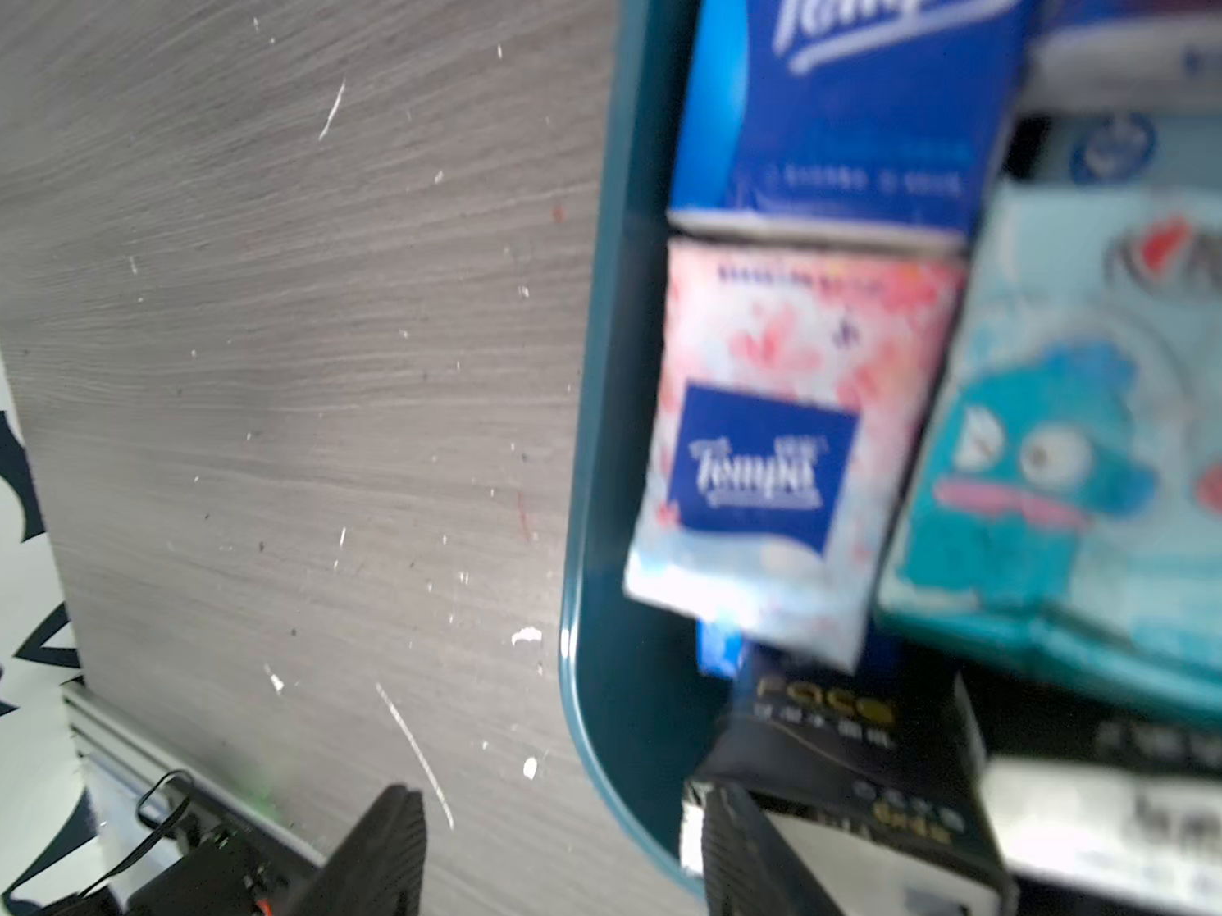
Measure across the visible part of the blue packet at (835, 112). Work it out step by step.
Physical span ≈ 5.1 cm
Edges: (687, 99), (1008, 128)
Apparent span = √((1008 − 687)² + (128 − 99)²) = 322 px
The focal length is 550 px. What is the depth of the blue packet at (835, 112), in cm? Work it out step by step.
Depth = focal length × physical span / apparent span = 550 × 5.1 / 322 = 8.7 cm
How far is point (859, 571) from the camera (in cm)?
10.6
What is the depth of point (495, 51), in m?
0.185
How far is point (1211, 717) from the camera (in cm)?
8.6
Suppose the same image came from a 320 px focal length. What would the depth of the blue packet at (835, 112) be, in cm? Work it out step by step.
Depth = focal length × physical span / apparent span = 320 × 5.1 / 322 = 5.1 cm
